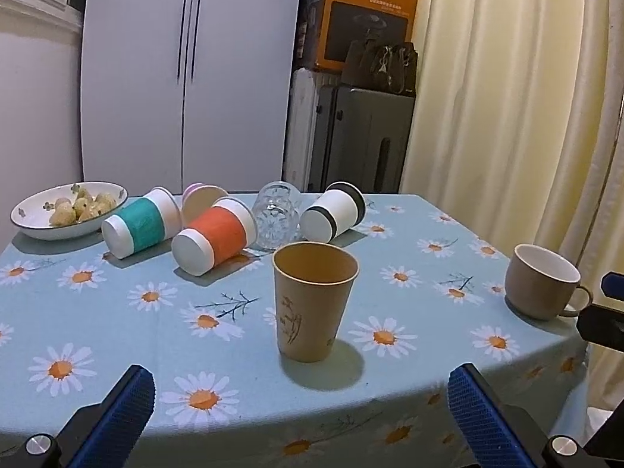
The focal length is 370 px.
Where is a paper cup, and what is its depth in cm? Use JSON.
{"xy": [223, 230], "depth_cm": 41.6}
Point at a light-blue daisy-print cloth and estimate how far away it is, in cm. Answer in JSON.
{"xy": [253, 439], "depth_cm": 25.7}
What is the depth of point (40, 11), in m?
0.740
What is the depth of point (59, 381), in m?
0.247
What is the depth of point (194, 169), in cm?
168.7
